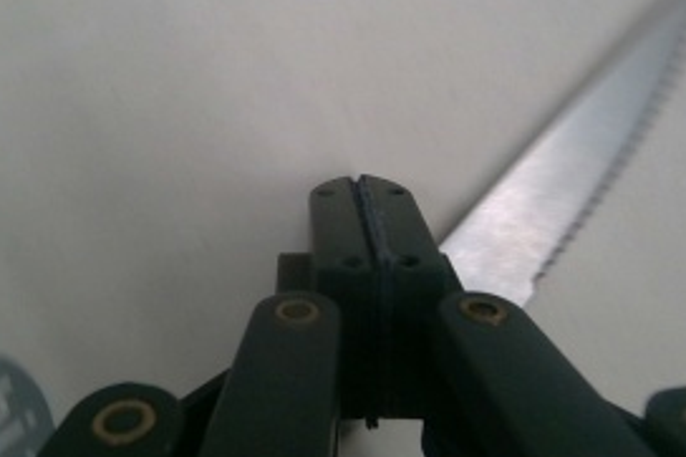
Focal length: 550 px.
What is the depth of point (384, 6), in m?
0.114
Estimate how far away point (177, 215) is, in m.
0.113
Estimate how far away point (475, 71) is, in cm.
11.3
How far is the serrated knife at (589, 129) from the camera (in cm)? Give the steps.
Physical size ≈ 1.7 cm
Opposite edges: (563, 106), (626, 161)
Size in the image = √((626 - 563)² + (161 - 106)²) = 84 px
Distance = focal length · physical size / size in the image = 550 · 1.7 / 84 = 11.1 cm
